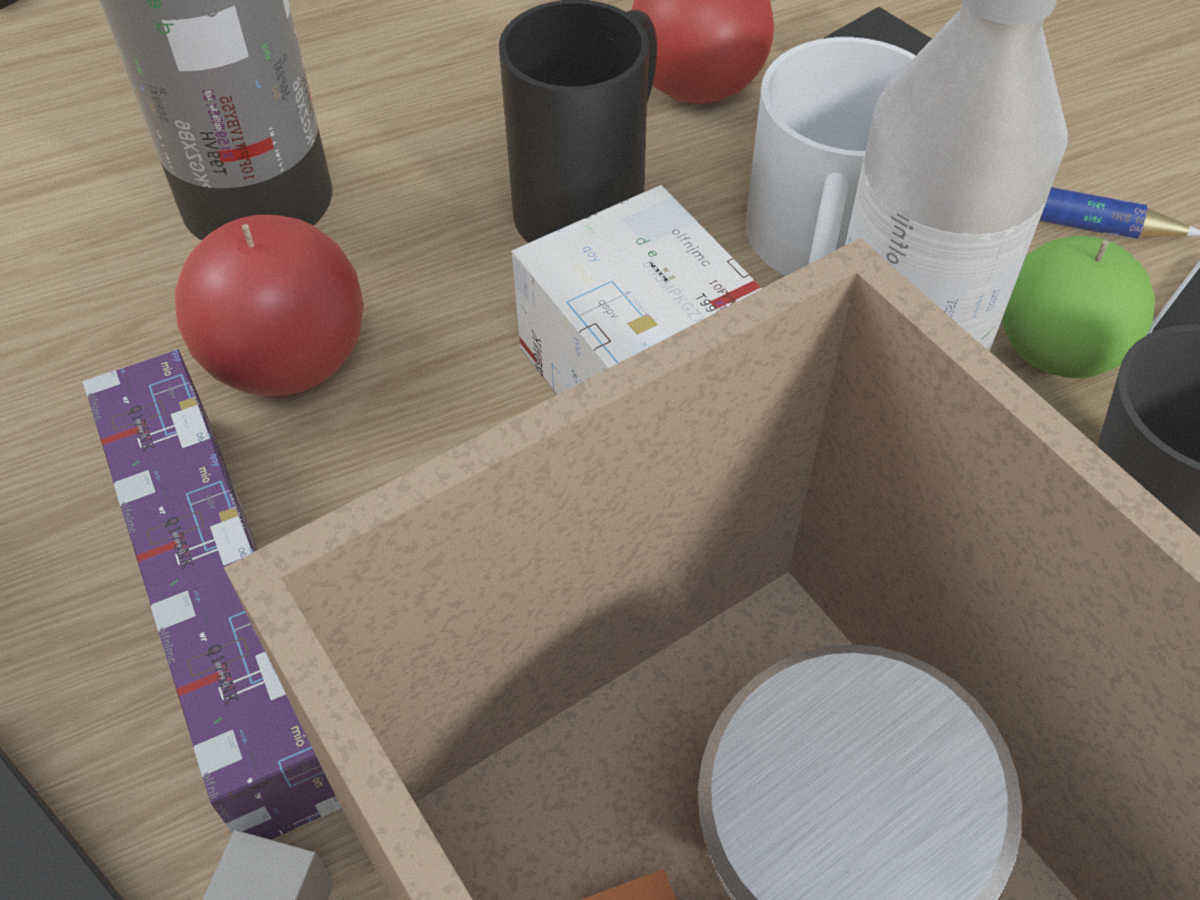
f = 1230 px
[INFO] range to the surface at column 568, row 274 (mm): 500
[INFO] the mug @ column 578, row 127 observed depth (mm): 530
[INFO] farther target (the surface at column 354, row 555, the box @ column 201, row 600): box @ column 201, row 600
